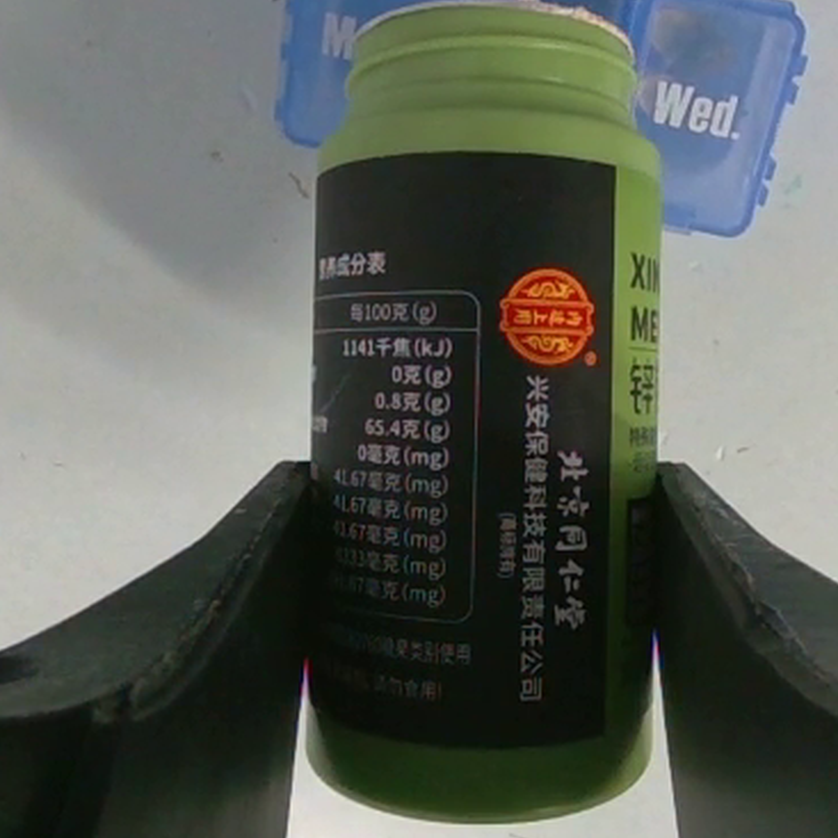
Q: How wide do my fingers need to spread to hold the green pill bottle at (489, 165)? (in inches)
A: Approximately 1.8 in.
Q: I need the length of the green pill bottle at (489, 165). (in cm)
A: Roughly 10.1 cm.
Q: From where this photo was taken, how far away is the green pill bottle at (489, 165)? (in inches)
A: The camera is 4.7 in from the green pill bottle at (489, 165).
